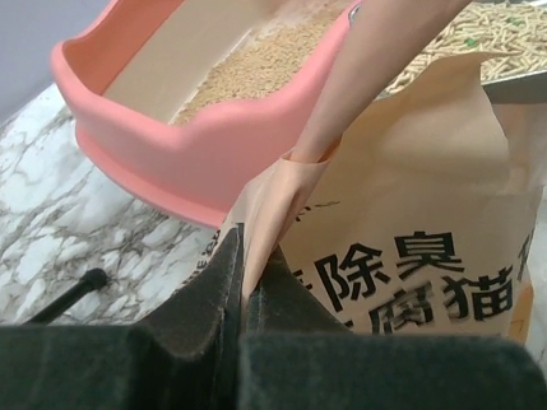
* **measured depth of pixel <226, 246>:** 128 mm
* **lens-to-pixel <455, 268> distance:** 171 mm
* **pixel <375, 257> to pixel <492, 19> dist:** 115 mm
